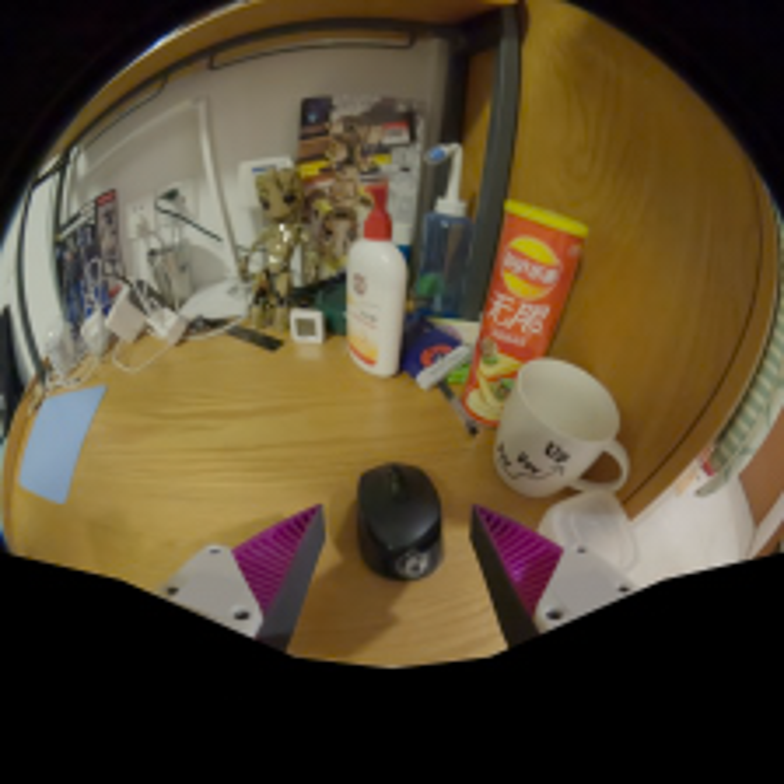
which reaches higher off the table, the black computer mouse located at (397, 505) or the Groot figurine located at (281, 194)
The Groot figurine
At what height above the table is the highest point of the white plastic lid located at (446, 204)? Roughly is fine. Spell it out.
One hundred eighty-seven millimetres
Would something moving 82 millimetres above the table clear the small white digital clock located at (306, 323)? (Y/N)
Y
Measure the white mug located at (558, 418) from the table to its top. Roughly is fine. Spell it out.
Ninety millimetres
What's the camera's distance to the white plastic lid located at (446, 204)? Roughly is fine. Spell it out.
Three hundred forty-two millimetres
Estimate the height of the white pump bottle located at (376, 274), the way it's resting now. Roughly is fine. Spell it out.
One hundred sixty-nine millimetres
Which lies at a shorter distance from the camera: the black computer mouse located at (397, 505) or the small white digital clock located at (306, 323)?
The black computer mouse
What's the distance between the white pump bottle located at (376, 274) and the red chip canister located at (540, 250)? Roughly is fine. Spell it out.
One hundred fifty millimetres
